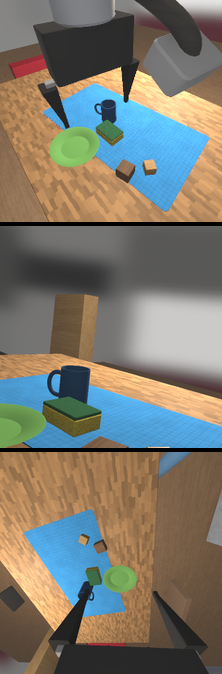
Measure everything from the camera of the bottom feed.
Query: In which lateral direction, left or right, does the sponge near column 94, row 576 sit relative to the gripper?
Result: left
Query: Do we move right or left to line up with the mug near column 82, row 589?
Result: left
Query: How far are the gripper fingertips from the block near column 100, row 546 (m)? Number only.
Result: 0.290
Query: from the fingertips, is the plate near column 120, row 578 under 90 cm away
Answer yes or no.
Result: yes
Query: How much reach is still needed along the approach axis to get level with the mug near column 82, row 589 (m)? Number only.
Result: 0.258
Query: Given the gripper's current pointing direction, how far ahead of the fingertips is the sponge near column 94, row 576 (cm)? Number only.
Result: 29.3
